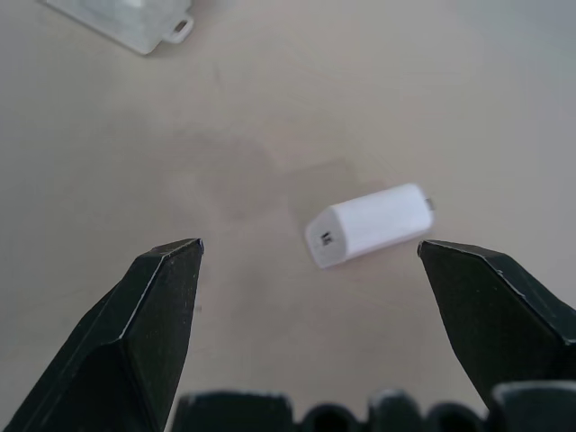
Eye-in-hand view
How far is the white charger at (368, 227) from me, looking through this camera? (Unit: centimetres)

14 centimetres

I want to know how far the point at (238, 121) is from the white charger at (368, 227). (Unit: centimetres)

9 centimetres

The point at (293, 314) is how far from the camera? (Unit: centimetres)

15 centimetres

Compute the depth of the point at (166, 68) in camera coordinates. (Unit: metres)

0.18 metres

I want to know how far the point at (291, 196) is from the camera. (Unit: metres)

0.18 metres

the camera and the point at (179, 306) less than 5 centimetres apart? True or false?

false

